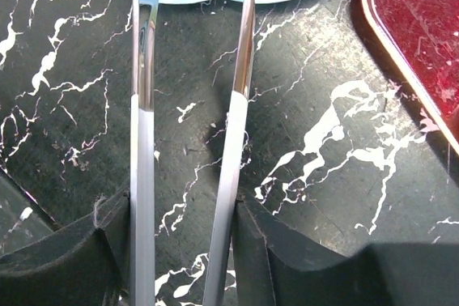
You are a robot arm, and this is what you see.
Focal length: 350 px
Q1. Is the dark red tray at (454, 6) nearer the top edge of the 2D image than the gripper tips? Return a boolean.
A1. True

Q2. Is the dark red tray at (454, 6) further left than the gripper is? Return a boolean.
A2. False

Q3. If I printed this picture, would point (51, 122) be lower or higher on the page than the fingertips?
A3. Higher

